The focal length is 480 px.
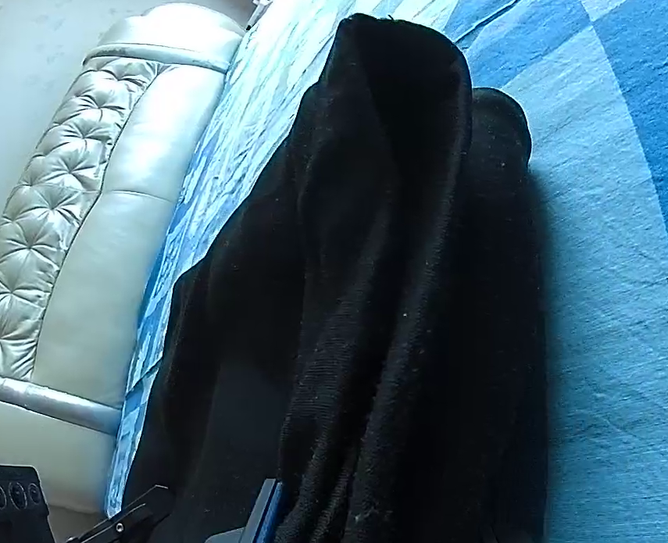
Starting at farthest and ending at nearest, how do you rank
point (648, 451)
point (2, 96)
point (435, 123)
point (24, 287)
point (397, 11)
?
point (2, 96)
point (24, 287)
point (397, 11)
point (435, 123)
point (648, 451)

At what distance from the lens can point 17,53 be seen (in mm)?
1599

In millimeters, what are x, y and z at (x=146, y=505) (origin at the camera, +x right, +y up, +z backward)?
(-115, -133, -244)

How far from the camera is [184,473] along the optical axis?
238mm

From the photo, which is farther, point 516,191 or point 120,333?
point 120,333

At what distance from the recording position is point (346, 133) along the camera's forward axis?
0.368ft

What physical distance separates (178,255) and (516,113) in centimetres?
94.6

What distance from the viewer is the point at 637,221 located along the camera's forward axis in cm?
10.2

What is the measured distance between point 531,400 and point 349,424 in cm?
5.2

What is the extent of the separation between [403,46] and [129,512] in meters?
0.27

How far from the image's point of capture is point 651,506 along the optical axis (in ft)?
0.23

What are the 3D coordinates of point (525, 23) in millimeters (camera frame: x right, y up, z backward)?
(78, 111, -175)

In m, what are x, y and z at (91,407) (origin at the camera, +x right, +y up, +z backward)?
(-0.590, -0.298, -1.013)

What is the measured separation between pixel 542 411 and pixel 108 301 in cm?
122.8

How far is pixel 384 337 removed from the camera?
0.10 meters

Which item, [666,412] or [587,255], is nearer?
[666,412]

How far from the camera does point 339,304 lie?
4.11 inches

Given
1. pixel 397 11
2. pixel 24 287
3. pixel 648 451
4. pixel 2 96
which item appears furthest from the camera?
pixel 2 96

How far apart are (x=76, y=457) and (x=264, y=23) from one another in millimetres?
1414

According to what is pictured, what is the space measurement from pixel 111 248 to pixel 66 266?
0.14 meters

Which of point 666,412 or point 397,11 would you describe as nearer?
point 666,412

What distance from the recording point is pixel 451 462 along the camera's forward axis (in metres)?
0.09

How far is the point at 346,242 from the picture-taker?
0.359 ft
